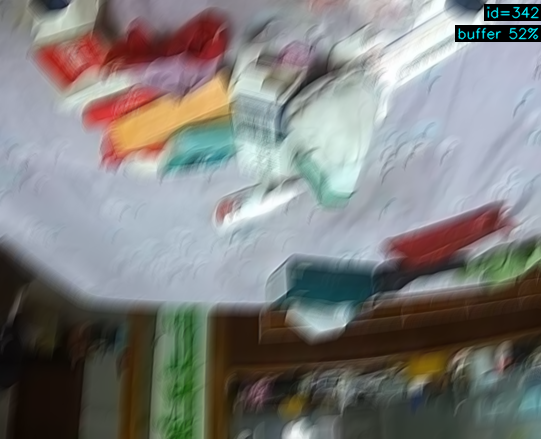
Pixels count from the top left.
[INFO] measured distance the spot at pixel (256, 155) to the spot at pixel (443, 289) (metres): 0.65
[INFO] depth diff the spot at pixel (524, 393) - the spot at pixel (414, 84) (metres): 0.91
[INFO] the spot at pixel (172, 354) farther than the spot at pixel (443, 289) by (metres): 0.55
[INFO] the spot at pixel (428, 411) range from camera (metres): 1.24
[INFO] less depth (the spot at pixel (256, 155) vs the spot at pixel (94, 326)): spot at pixel (256, 155)
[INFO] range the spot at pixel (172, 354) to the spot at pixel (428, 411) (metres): 0.84
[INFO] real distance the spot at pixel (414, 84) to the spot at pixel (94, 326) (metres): 4.71
